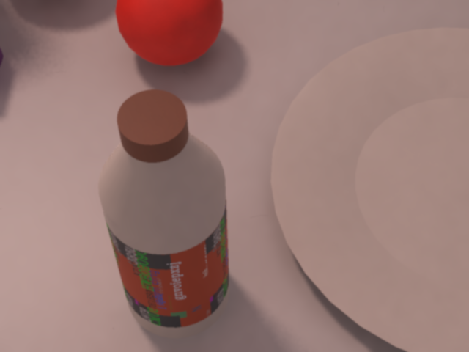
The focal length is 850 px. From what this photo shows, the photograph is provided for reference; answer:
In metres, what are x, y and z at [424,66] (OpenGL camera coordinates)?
(0.130, 0.075, -0.580)

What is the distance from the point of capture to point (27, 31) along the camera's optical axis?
618 mm

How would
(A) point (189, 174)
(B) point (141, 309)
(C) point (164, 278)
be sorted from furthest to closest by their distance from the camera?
(B) point (141, 309)
(C) point (164, 278)
(A) point (189, 174)

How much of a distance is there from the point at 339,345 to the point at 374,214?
3.45 inches

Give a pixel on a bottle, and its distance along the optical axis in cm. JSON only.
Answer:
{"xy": [166, 218], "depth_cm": 38.3}

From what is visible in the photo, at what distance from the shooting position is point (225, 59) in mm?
601

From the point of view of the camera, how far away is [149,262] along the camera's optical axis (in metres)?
0.410

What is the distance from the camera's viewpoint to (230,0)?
633 mm

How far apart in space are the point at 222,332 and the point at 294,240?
6.9cm

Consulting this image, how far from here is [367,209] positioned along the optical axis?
52.5 cm

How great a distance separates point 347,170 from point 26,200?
20.4cm

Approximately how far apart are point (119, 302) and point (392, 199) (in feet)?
0.585

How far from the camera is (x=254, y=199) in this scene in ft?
1.755

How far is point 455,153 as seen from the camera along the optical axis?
54.8 centimetres

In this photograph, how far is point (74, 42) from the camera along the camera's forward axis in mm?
612

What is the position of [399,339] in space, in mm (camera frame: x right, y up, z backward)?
(90, -90, -465)

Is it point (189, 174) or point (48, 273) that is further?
point (48, 273)

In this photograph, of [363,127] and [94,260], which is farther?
[363,127]
